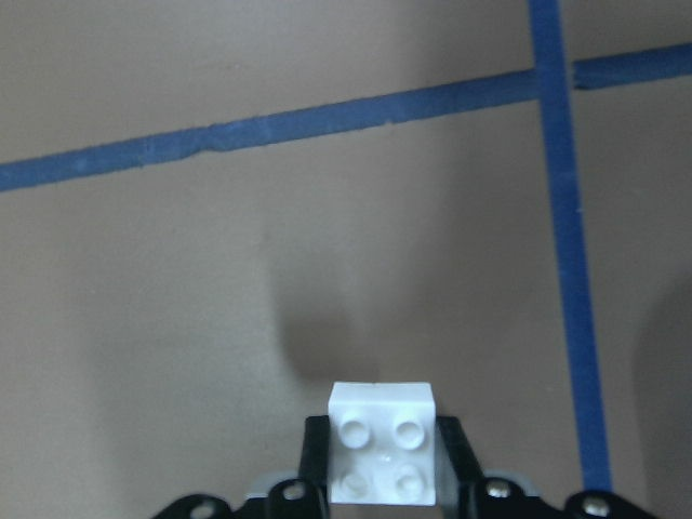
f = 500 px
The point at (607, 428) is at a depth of 18 cm.
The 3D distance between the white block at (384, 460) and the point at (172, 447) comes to 10 cm.
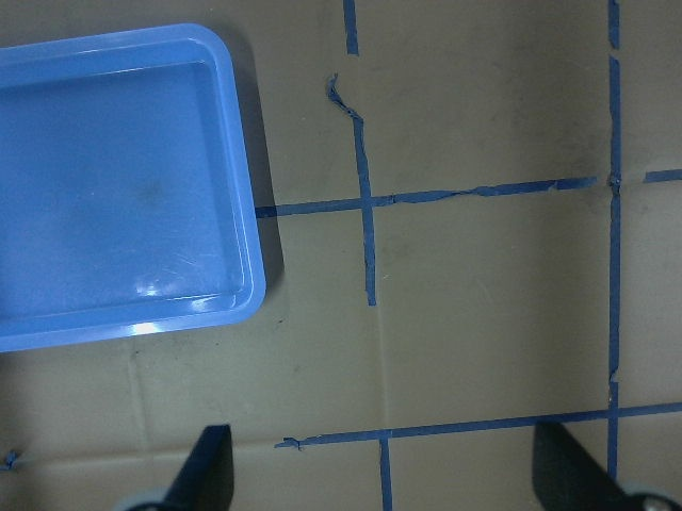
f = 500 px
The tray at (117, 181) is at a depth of 46 cm.
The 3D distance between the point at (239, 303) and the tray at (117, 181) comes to 16 cm.
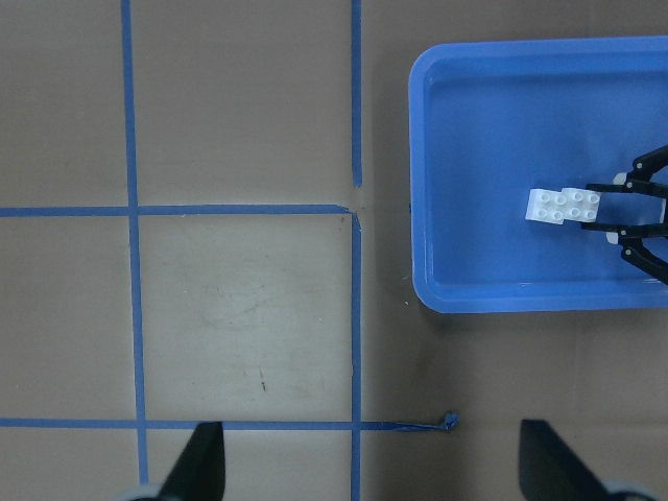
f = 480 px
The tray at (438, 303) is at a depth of 49 cm.
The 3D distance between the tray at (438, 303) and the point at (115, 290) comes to 35 cm.
